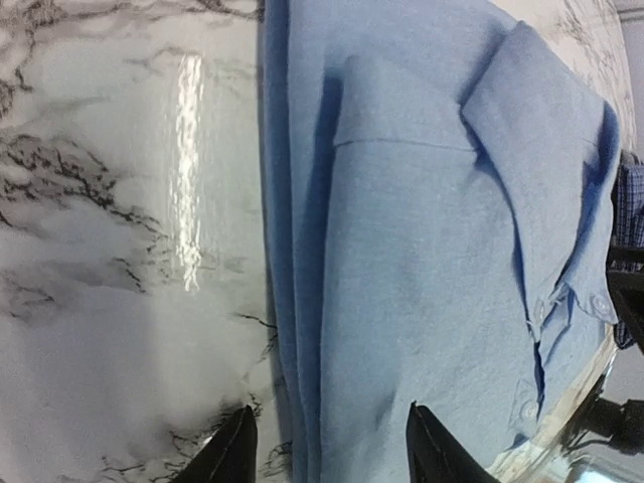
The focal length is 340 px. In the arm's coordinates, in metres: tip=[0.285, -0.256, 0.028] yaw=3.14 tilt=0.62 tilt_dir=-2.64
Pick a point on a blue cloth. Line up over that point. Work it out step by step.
Blue cloth: at (441, 160)
Spot straight below the gripper: (318, 412)
Error right in the image ~ 0.049 m
Error up in the image ~ 0.080 m
Image right, in the arm's axes = (cos(yaw), sin(yaw)) = (cos(3.14), sin(3.14)) = (-1.000, 0.002)
Image up, in the arm's axes = (-sin(yaw), cos(yaw)) = (-0.002, -1.000)
Move = error right * image right + error up * image up = 0.049 * (-1.000, 0.002) + 0.080 * (-0.002, -1.000) = (-0.049, -0.080) m
Target = tip + move = (0.285, -0.256) + (-0.049, -0.080) = (0.236, -0.336) m
Length of the move = sqrt((-0.049)**2 + (-0.080)**2) = 0.094 m
Lined up already (within 0.02 m)? 0.094 >= 0.02, so no
